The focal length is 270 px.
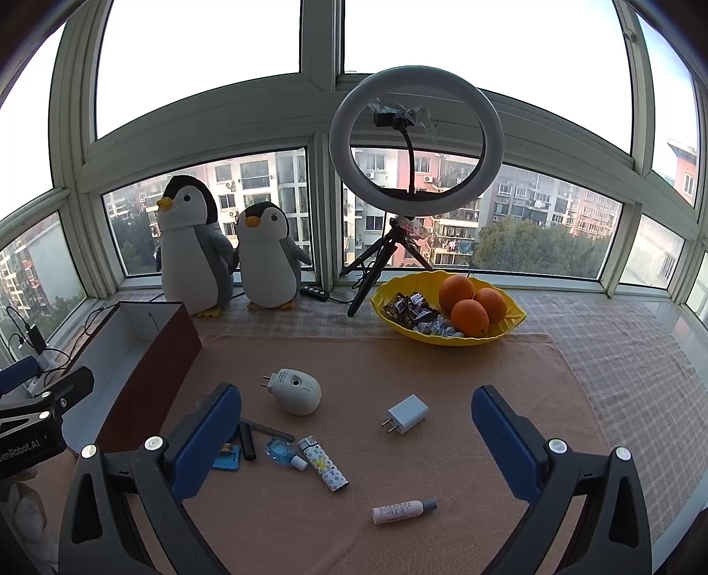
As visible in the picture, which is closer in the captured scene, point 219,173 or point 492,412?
point 492,412

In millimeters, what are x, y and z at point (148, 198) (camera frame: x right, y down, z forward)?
(-517, -269, 504)

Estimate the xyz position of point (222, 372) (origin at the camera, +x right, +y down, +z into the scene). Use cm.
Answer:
(-21.2, 10.9, 39.6)

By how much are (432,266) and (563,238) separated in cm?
40.5

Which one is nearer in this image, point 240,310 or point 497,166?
point 497,166

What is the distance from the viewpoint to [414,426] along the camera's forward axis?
32.8 cm

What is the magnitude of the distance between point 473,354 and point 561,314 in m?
0.324

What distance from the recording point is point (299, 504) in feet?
0.790

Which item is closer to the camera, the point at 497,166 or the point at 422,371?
the point at 497,166

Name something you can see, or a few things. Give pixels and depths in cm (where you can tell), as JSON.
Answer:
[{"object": "pink tube", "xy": [404, 511], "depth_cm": 22.0}, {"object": "ring light", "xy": [416, 142]}, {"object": "small clear bottle", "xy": [281, 452]}, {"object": "patterned lighter", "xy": [323, 465], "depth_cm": 27.6}, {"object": "yellow fruit bowl", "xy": [513, 321], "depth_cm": 44.9}, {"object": "white charger", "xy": [407, 414], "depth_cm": 32.1}]

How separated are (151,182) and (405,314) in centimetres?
66.9

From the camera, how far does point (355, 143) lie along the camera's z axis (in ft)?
1.443

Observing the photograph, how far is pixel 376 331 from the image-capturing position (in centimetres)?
48.6

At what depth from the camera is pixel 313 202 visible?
1.621 ft

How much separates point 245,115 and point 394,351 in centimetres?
49.9

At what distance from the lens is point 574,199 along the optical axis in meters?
0.503

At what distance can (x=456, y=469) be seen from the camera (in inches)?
10.67

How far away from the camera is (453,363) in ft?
1.372
